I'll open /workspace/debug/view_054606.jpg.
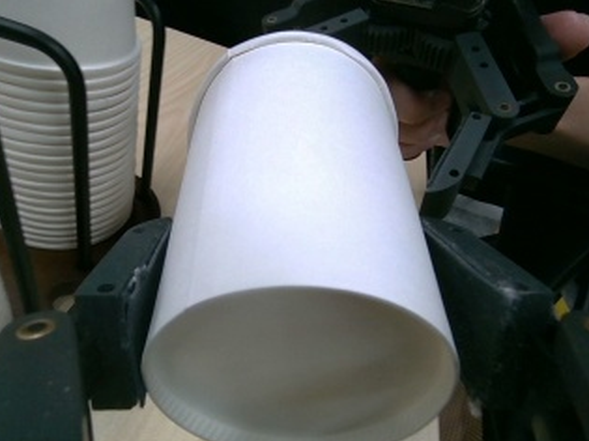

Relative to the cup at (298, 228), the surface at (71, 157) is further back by 8.9 centimeters.
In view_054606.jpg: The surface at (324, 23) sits 18.7 centimeters from the camera.
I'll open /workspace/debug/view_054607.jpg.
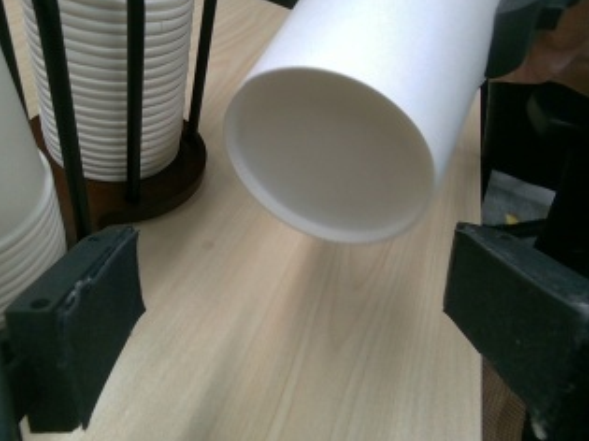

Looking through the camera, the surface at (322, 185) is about 10.9 centimeters away.
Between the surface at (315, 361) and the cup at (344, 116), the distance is 12.7 centimeters.
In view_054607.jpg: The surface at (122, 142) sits 19.3 centimeters from the camera.
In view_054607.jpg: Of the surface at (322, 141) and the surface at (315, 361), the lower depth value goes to the surface at (322, 141).
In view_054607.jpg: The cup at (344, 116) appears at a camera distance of 9.3 centimeters.
